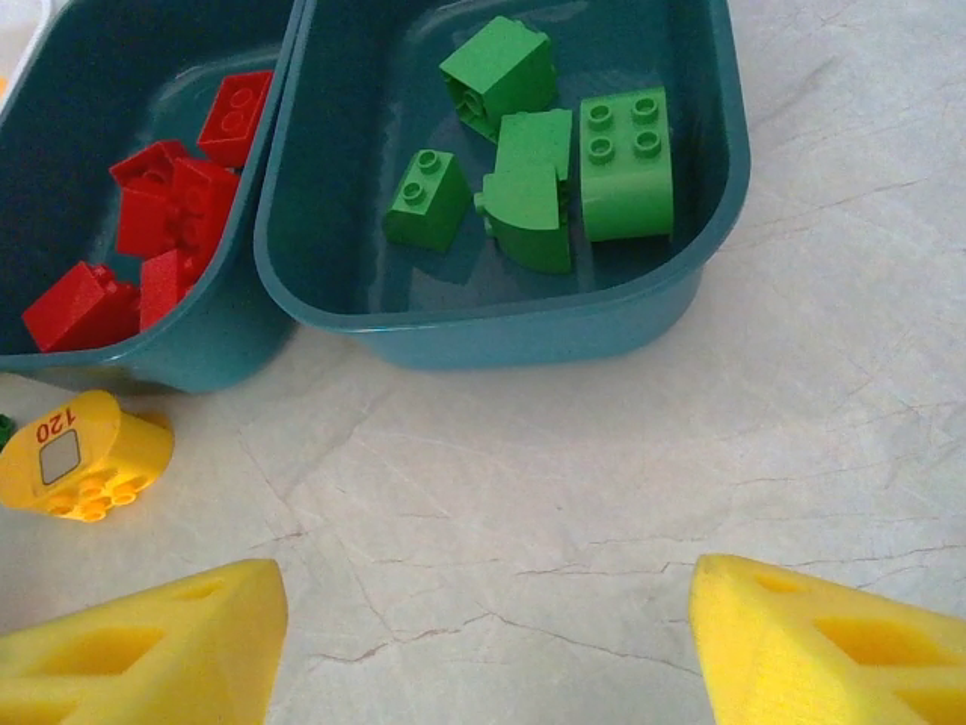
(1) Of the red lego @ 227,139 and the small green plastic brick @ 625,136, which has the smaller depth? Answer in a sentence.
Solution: The small green plastic brick is closest.
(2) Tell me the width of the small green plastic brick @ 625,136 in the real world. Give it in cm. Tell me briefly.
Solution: Maybe 3.0 cm.
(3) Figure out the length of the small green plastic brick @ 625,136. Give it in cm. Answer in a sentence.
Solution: That's around 5.4 cm.
